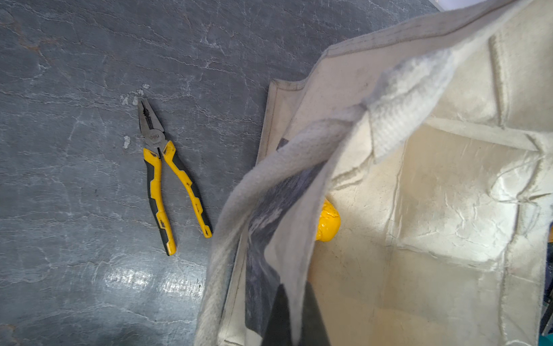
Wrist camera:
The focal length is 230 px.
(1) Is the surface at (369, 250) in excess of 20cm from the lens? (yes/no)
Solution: Yes
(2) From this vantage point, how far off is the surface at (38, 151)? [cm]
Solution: 25.4cm
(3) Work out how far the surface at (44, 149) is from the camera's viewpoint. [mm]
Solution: 256mm
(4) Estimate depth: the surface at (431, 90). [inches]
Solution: 2.6in
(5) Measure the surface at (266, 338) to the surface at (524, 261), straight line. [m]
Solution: 0.319m
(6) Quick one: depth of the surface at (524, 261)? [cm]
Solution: 22.9cm
